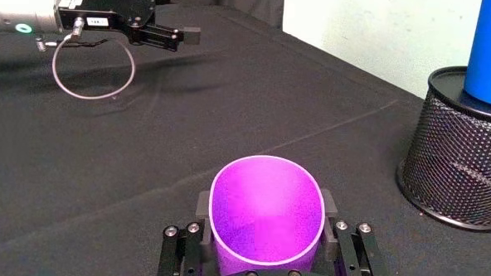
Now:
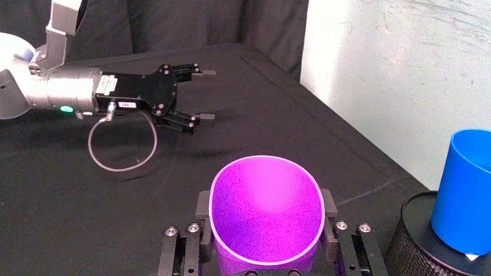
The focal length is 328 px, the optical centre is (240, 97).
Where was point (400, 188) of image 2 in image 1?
[406, 104]
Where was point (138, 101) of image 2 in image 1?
[110, 16]
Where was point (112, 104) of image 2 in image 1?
[79, 19]
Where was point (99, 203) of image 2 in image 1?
[69, 136]
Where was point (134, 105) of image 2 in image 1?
[106, 22]
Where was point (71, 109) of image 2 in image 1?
[30, 29]
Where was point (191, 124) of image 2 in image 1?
[174, 36]
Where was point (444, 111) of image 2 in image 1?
[432, 53]
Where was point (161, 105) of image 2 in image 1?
[137, 18]
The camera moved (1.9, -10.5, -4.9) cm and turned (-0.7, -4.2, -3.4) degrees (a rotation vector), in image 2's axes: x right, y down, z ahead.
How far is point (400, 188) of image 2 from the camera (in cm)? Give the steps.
In image 1: (406, 104)
Lens distortion: small
With the camera's turn undone = (406, 104) rotated by (0.7, 4.2, 3.4) degrees = (437, 111)
Shift in y = 111 − 188 = -77 px
Pixels from centre = 111 − 97 = 14 px
Depth = (focal length × move down − pixels from centre × move ahead) ÷ shift = (328 × (-10.5) − 14 × (-4.9)) ÷ (-77) = (-3444 − (-68.6)) ÷ (-77) = -3375.4 ÷ (-77) = 43.8 cm
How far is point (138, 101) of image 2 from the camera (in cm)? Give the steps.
In image 1: (110, 16)
Lens distortion: small
With the camera's turn undone = (110, 16) rotated by (0.7, 4.2, 3.4) degrees = (142, 7)
Shift in y = 7 − 101 = -94 px
Pixels from centre = 7 − 97 = -90 px
Depth = (focal length × move down − pixels from centre × move ahead) ÷ shift = (328 × (-10.5) − (-90) × (-4.9)) ÷ (-94) = (-3444 − 441) ÷ (-94) = -3885 ÷ (-94) = 41.3 cm
